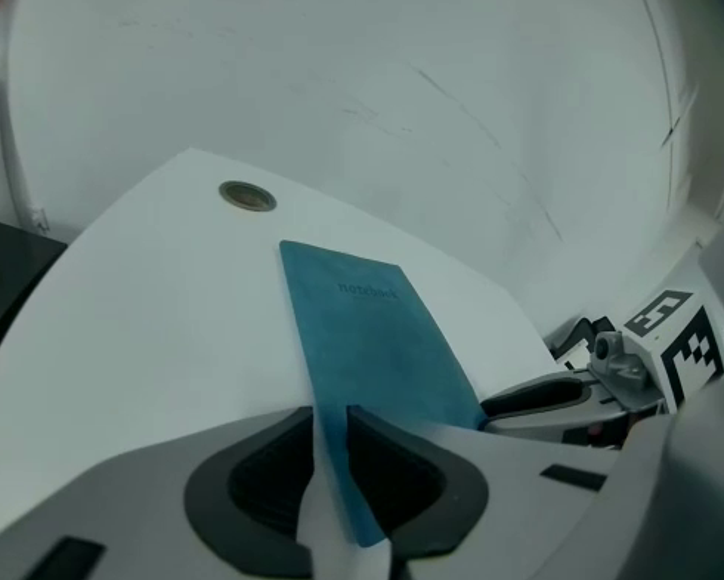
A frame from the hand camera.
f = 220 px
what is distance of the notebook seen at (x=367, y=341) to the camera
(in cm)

15.7 centimeters

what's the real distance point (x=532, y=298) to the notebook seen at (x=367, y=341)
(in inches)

56.9 inches

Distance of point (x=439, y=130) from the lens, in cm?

49.1 centimeters

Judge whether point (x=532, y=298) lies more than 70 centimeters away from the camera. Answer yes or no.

yes

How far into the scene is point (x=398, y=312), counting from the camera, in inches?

7.9 inches

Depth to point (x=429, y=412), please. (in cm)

14.8 centimeters

